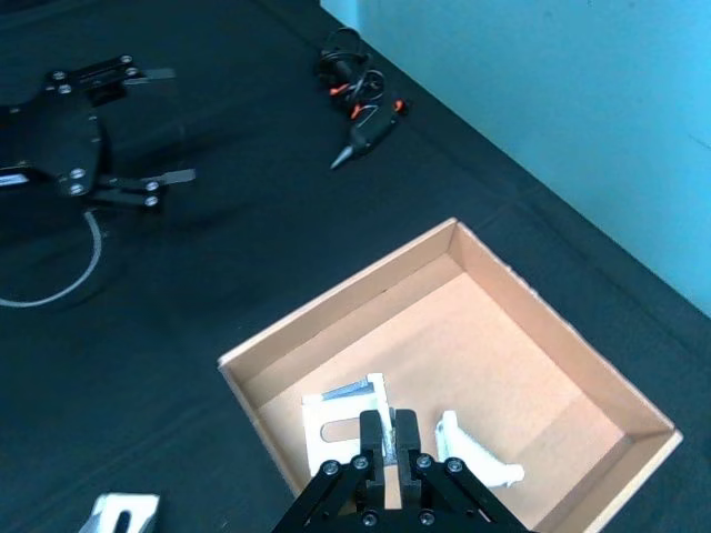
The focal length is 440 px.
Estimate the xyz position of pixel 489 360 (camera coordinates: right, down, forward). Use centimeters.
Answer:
(9.7, 6.7, 31.5)

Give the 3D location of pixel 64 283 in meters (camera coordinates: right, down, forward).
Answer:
(-0.228, 0.013, 0.341)

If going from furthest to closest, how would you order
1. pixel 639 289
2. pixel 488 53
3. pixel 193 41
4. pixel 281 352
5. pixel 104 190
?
pixel 193 41 > pixel 488 53 > pixel 639 289 > pixel 281 352 > pixel 104 190

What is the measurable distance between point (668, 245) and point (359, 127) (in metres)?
0.278

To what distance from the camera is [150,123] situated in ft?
1.442

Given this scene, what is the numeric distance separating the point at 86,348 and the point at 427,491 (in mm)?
282

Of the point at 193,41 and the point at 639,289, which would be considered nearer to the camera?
the point at 639,289

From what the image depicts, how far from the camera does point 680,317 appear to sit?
33.9 centimetres

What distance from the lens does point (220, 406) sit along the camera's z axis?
294mm

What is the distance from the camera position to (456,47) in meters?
0.427

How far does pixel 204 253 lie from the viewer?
0.359 metres

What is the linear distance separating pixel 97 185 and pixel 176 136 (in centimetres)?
18.5

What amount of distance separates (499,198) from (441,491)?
1.054ft

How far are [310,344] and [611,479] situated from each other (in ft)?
0.679

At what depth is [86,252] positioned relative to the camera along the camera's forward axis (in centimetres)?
35.6

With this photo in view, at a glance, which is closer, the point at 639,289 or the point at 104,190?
the point at 104,190

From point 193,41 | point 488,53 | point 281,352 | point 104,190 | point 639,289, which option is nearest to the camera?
point 104,190

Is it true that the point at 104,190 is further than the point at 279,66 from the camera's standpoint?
No

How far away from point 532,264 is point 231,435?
0.265 metres

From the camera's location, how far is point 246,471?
0.896 feet

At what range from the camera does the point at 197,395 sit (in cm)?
29.7

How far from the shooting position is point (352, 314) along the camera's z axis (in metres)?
0.332

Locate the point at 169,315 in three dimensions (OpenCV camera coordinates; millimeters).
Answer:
(-140, 37, 329)
